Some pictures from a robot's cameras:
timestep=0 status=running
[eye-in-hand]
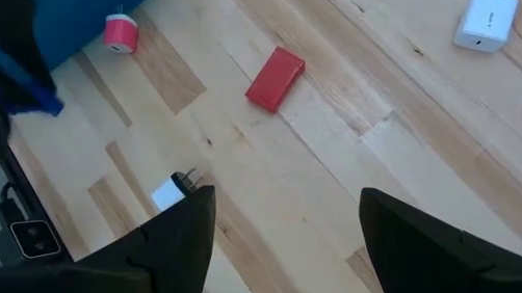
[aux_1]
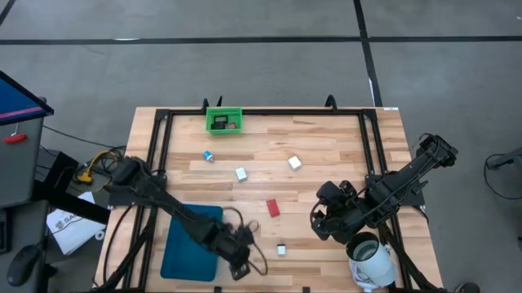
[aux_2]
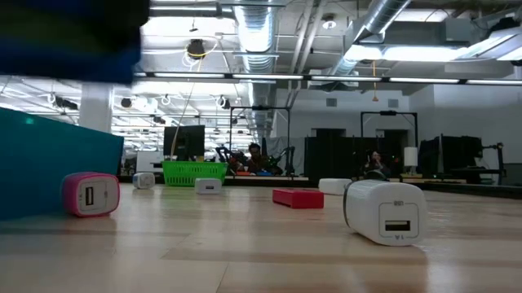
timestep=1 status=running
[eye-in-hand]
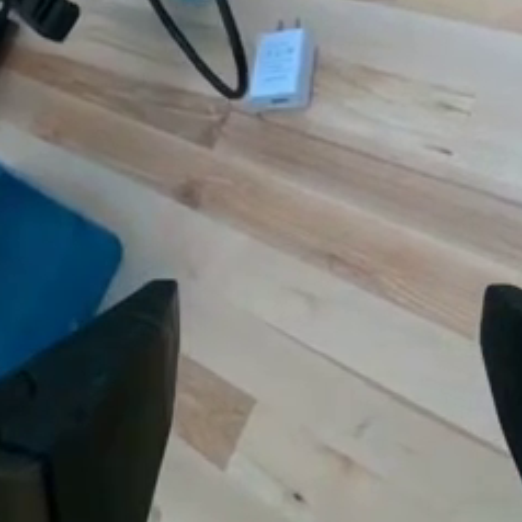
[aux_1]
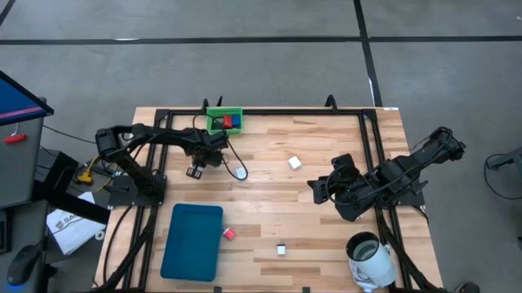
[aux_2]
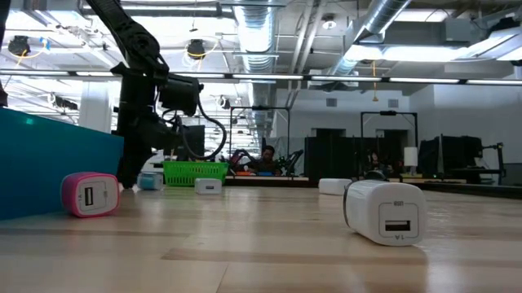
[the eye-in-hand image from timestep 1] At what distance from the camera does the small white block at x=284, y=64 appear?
0.469 m
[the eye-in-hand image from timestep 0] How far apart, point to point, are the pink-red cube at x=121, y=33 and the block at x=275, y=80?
0.185 m
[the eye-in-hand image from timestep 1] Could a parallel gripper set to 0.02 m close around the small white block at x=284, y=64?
Nope
